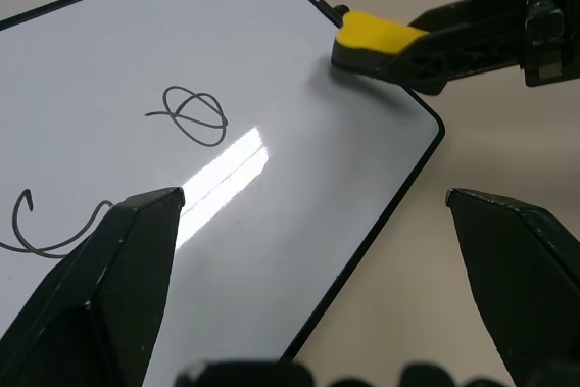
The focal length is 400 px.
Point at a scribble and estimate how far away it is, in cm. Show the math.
Location: (176, 114)
Opposite edges: (163, 97), (226, 130)
Size in the image = sqrt((226 - 163)^2 + (130 - 97)^2) = 71 px
True size: about 3.5 cm
Depth = focal length * true size / size in the image = 400 * 3.5 / 71 = 19.7 cm
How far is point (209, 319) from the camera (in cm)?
16.1
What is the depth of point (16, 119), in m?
0.167
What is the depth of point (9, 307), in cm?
13.9
